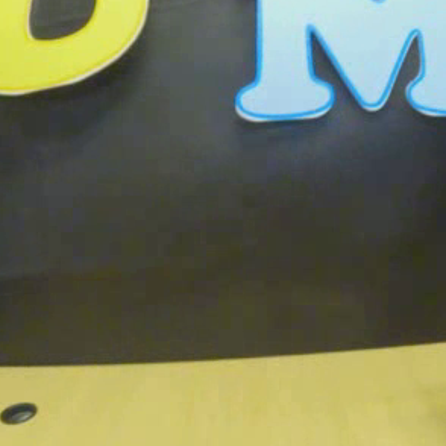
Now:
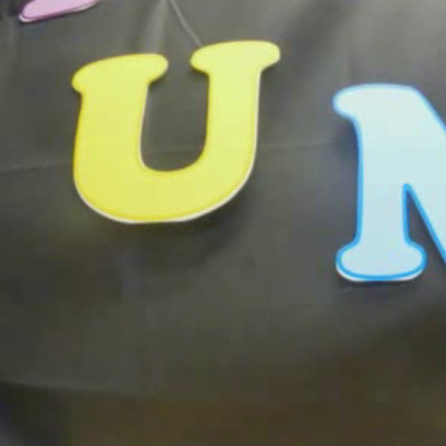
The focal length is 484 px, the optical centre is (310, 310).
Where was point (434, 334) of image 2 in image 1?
[351, 183]
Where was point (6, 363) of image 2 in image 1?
out of view
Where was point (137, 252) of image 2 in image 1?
[29, 126]
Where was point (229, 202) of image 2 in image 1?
[120, 59]
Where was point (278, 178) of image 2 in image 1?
[174, 36]
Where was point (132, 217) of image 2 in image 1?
[20, 88]
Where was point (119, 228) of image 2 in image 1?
[8, 103]
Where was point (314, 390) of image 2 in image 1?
[224, 251]
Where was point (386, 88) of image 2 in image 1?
out of view
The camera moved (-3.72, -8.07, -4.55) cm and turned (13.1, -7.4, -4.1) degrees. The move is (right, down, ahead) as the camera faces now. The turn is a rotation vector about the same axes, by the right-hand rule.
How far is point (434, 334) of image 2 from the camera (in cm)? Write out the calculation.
Match in image 1: (351, 183)
Lens distortion: too large to triangulate
Estimated depth ≈ 70.5 cm
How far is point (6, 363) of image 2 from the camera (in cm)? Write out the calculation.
Match in image 1: out of view, so can't triangulate
Estimated depth ≈ 72.3 cm
